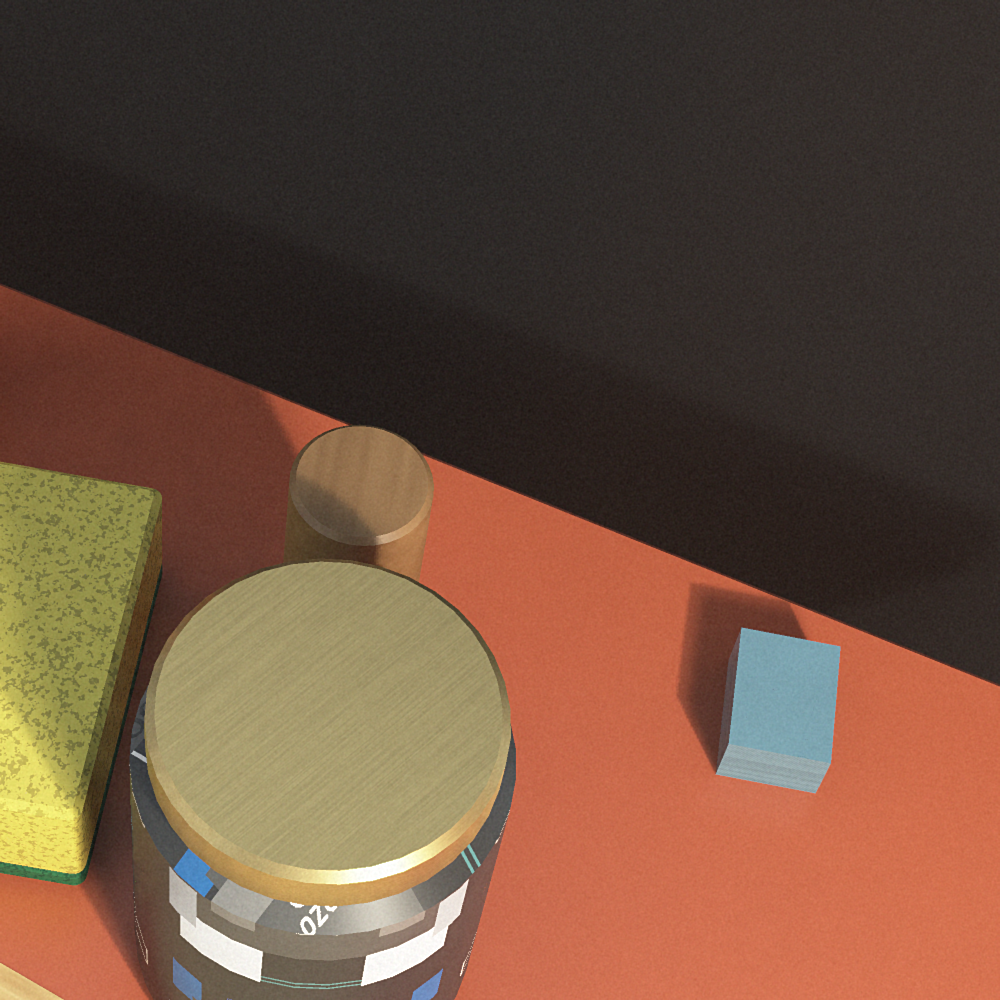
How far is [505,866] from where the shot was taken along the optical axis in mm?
606

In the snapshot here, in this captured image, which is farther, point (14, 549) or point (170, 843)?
point (14, 549)

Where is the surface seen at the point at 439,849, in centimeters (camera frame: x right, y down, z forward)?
(-1.2, 7.0, 48.0)

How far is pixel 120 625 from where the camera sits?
1.920ft

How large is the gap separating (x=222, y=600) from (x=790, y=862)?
18.9 cm

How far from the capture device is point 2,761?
1.843 feet

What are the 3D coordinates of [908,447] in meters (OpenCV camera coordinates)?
(0.150, -0.019, 0.877)

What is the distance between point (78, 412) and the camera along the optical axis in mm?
666

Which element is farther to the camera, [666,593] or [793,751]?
[666,593]

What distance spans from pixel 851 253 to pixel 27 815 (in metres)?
0.375

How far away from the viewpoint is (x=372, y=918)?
48.8 centimetres

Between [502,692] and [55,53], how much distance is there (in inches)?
18.51

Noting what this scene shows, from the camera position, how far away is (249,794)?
480 millimetres

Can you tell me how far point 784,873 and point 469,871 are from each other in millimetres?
142

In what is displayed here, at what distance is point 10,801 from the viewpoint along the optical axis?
0.557 m

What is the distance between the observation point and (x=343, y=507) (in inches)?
21.82

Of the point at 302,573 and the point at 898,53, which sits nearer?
the point at 302,573
